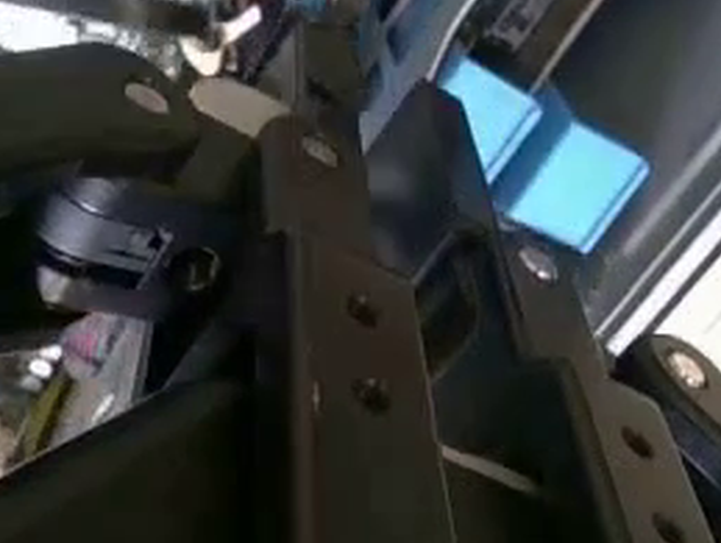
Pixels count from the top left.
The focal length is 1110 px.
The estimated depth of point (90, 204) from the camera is 10.5 centimetres.
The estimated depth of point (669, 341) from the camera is 12.0 centimetres.
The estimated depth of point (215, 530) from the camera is 7.6 centimetres.
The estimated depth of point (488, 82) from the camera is 22.9 centimetres.
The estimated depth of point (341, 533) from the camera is 7.1 centimetres.
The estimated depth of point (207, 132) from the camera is 11.5 centimetres.
